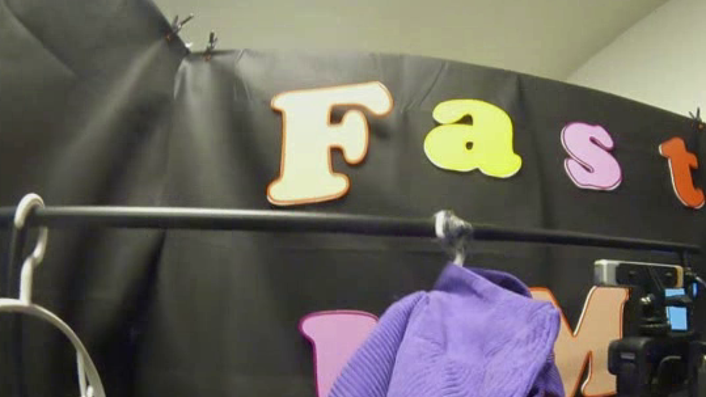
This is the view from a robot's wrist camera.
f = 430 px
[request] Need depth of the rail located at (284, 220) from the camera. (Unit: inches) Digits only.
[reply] 13
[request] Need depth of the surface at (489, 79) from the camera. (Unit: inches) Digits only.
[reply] 40
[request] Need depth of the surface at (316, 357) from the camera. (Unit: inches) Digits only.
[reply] 26
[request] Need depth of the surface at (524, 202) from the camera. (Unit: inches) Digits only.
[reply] 33
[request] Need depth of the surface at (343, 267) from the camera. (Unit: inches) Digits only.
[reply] 29
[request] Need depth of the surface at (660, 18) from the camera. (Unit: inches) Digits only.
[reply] 61
